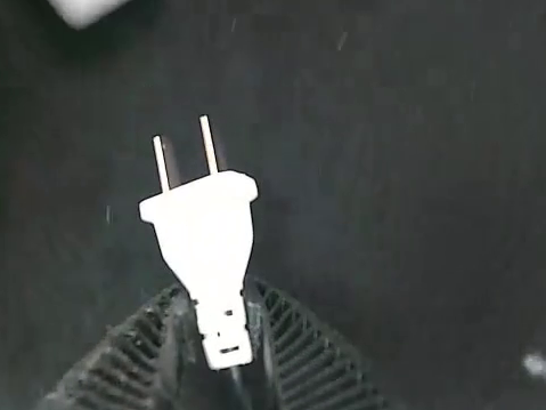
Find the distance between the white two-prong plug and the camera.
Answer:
Roughly 11.1 cm from the viewpoint.
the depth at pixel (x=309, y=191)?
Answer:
It's about 14.2 cm away.
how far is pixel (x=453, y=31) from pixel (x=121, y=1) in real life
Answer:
9.1 cm
